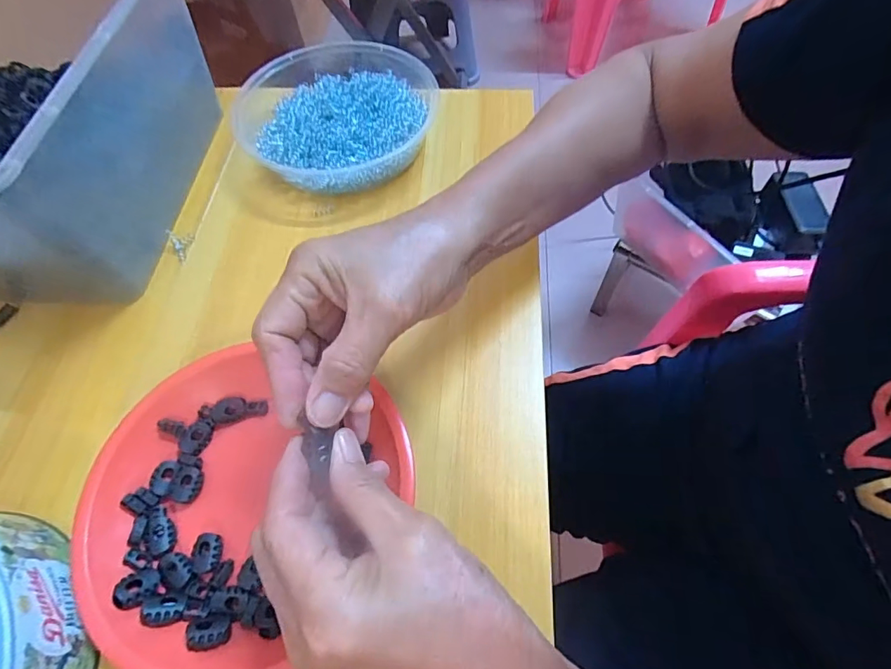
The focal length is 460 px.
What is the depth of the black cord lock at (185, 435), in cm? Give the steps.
Opposite edges: (157, 430), (214, 431)
True size ≈ 3.8 cm
Size in pixels = √((214 - 157)² + (431 - 430)²) = 57 px
Depth = focal length × true size / size in pixels = 460 × 3.8 / 57 = 30.7 cm
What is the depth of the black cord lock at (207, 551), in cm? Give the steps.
Opposite edges: (206, 532), (206, 574)
True size ≈ 2.5 cm
Size in pixels = 574 - 532 = 42 px
Depth = focal length × true size / size in pixels = 460 × 2.5 / 42 = 27.4 cm
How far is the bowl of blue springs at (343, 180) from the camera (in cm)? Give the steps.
Opposite edges: (232, 115), (436, 115)
True size ≈ 19.6 cm
Size in pixels = 436 - 232 = 204 px
Depth = focal length × true size / size in pixels = 460 × 19.6 / 204 = 44.2 cm
